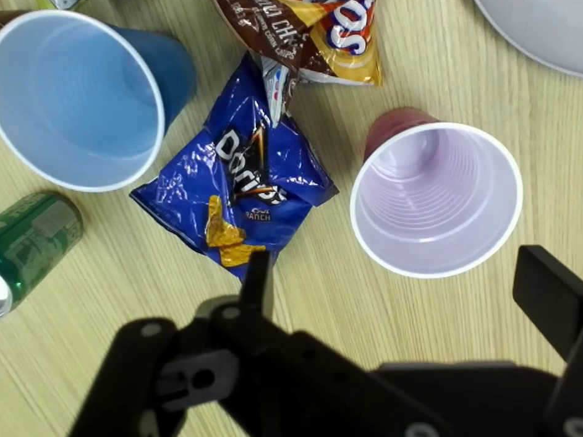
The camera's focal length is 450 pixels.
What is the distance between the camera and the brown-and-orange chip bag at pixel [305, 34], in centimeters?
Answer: 26.6 cm or so.
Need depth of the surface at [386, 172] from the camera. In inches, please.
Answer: Somewhere near 14.1 in.
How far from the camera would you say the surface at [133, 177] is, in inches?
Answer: 9.7 in from the camera.
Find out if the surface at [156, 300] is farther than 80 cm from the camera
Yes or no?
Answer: No
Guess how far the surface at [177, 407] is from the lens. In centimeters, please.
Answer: It's 11.3 cm away.
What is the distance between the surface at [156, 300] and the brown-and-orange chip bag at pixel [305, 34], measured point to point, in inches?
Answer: It comes to 11.0 in.
